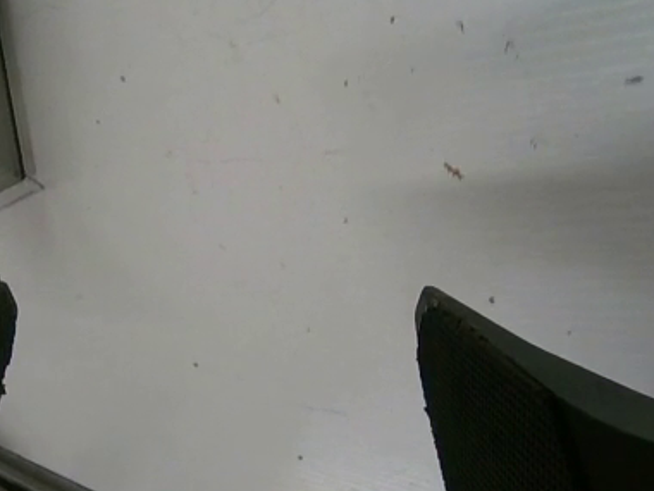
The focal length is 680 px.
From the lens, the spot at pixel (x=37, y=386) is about 56.7 centimetres away.
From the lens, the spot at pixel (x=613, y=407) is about 8.8 centimetres away.
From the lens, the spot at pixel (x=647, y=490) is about 6.9 centimetres away.
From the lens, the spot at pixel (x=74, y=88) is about 34.1 centimetres away.
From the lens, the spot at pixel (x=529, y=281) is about 24.5 centimetres away.
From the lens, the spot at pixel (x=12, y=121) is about 37.8 centimetres away.
